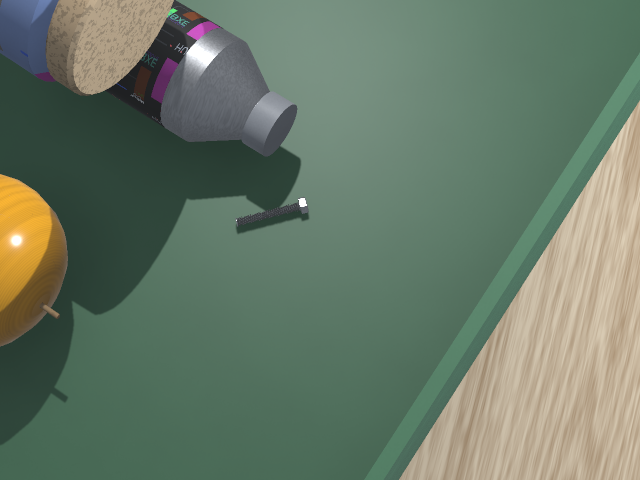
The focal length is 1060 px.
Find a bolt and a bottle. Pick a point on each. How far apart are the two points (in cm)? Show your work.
Bolt: pixel (275, 212), depth ≈ 54.1 cm
Bottle: pixel (205, 86), depth ≈ 51.1 cm
Gap across the image ≈ 6.8 cm
Depth gap = 54.1 - 51.1 = 3.0 cm
Distance = sqrt(gap across the image^2 + depth gap^2) = sqrt(6.8^2 + 3.0^2) = 7.4 cm
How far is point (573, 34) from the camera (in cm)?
57.7
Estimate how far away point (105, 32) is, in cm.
45.9
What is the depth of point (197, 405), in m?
0.514
